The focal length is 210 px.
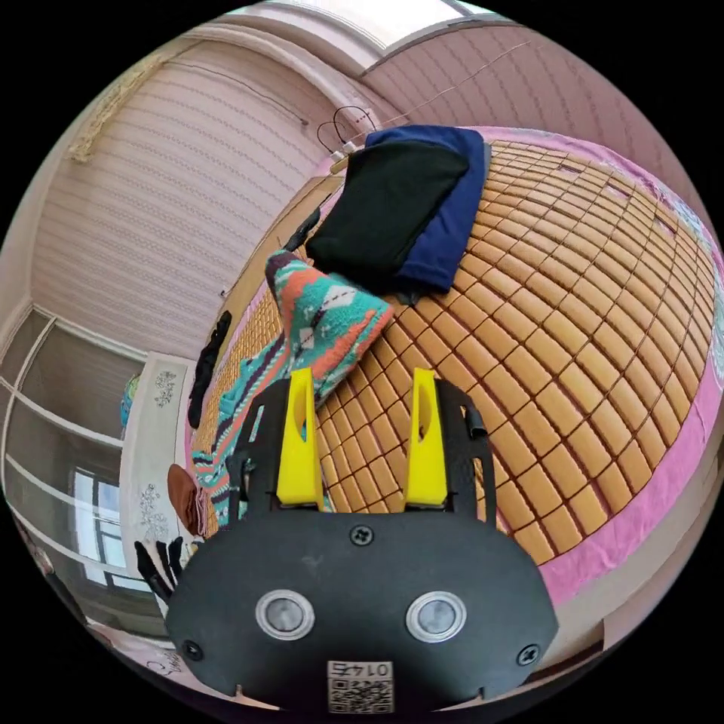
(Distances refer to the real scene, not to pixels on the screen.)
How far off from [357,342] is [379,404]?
0.238ft

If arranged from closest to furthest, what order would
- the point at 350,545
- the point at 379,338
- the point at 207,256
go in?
the point at 350,545
the point at 379,338
the point at 207,256

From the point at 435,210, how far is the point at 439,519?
306 millimetres

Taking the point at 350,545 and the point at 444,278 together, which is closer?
the point at 350,545

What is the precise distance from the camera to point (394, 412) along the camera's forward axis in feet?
0.710

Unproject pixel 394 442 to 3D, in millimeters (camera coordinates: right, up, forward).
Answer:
(36, -74, 205)

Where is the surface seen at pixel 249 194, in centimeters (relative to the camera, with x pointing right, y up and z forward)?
(-77.7, 122.3, 106.7)

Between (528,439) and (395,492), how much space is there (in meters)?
0.131

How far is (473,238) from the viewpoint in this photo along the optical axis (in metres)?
0.205

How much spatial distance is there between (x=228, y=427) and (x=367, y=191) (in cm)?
64.9

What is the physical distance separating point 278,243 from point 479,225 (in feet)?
2.946

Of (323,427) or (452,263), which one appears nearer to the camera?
(452,263)

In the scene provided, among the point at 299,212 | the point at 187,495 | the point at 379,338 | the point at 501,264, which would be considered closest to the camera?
the point at 501,264

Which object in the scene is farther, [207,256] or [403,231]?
[207,256]

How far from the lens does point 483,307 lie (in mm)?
181

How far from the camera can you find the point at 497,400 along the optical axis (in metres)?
0.152

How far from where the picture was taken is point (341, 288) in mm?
221

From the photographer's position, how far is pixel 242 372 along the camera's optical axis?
0.514 m

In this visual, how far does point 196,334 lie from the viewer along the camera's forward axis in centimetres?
159.2

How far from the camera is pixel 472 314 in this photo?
0.186 m

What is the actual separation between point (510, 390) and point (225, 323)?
4.073ft

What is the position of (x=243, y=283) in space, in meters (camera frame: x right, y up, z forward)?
(-0.696, 0.509, 1.097)

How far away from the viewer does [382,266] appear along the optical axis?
0.236 meters
